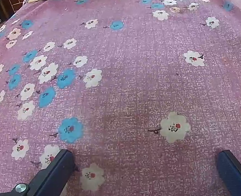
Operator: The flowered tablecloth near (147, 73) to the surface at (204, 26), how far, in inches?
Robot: 4.6 in
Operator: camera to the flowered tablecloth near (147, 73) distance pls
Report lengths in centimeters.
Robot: 15.3 cm
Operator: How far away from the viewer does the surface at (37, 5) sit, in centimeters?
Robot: 29.4 cm
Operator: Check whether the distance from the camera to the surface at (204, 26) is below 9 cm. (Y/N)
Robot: N
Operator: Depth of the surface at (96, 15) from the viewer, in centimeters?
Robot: 22.9 cm
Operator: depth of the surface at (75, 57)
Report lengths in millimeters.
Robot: 179 mm
